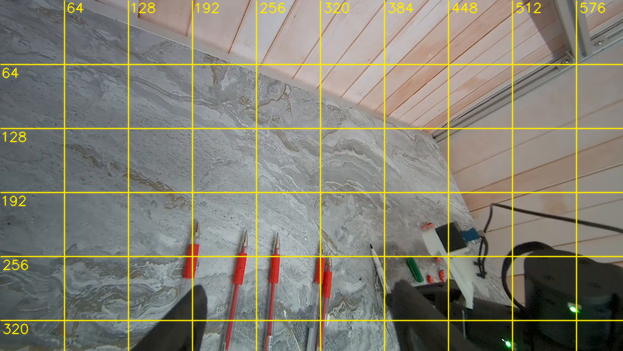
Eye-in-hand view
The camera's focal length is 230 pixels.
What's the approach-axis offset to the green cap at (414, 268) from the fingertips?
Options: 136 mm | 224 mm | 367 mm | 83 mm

224 mm

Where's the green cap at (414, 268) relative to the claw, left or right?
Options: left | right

right

